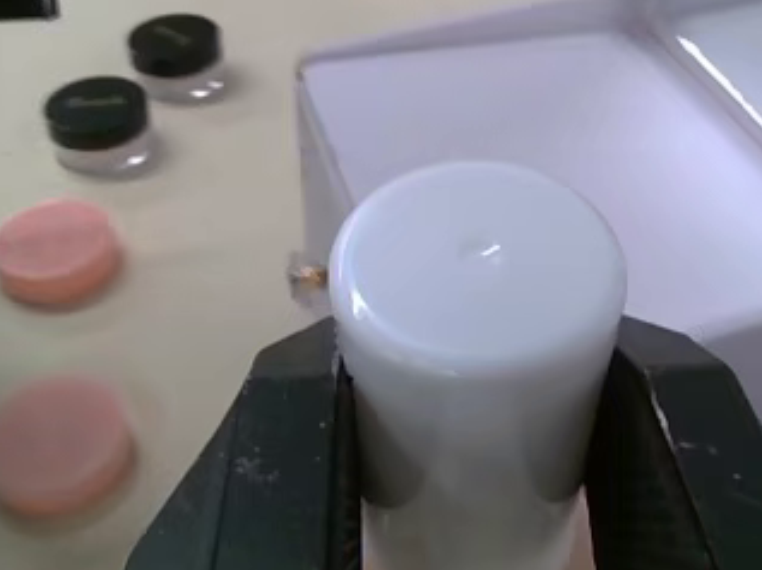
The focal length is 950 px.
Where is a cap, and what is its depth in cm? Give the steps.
Position in the image: (171, 46)
Opposite edges: (131, 46), (219, 46)
Size in the image = 219 − 131 = 88 px
Actual size ≈ 4.9 cm
Distance = focal length × actual size ÷ size in the image = 950 × 4.9 ÷ 88 = 52.9 cm
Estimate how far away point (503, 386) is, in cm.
7.5
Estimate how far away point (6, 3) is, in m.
0.219
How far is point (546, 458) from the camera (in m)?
0.083
